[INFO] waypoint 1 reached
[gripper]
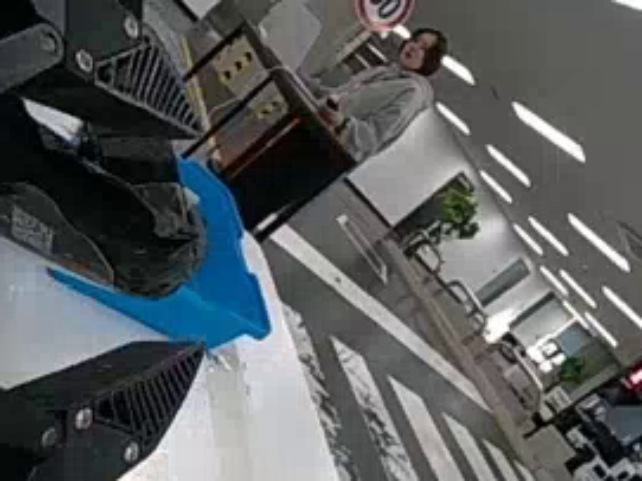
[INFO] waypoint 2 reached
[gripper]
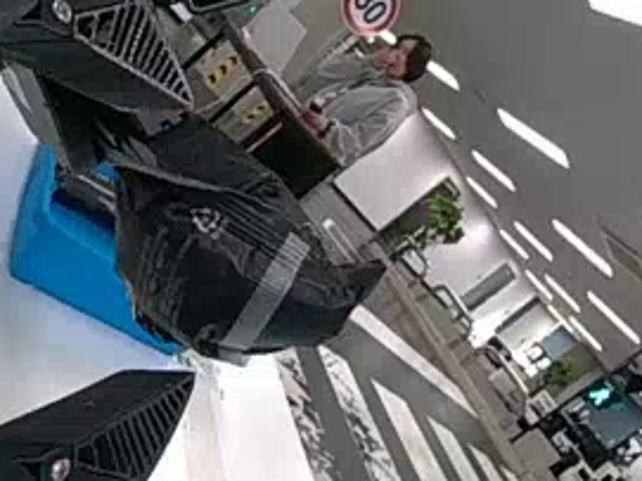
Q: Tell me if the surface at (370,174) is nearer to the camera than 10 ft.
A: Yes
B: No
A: B: No
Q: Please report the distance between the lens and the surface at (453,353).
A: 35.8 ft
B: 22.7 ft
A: B: 22.7 ft
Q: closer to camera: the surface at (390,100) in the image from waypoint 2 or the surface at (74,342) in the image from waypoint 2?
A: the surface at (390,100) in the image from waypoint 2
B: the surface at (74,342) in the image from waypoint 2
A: B: the surface at (74,342) in the image from waypoint 2
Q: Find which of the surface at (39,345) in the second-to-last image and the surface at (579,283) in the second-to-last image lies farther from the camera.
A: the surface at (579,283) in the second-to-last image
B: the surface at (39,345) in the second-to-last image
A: A: the surface at (579,283) in the second-to-last image
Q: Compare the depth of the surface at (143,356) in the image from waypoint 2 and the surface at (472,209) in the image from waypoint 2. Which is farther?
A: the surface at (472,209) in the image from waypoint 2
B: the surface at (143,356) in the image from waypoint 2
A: A: the surface at (472,209) in the image from waypoint 2
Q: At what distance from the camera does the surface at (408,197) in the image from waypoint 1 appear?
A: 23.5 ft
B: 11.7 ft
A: A: 23.5 ft
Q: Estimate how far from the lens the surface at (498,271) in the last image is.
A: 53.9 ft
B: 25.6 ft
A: B: 25.6 ft
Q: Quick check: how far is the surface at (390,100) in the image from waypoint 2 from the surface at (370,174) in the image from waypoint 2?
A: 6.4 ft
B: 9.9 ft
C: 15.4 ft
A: C: 15.4 ft
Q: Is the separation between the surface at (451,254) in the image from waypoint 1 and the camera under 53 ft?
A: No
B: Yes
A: B: Yes
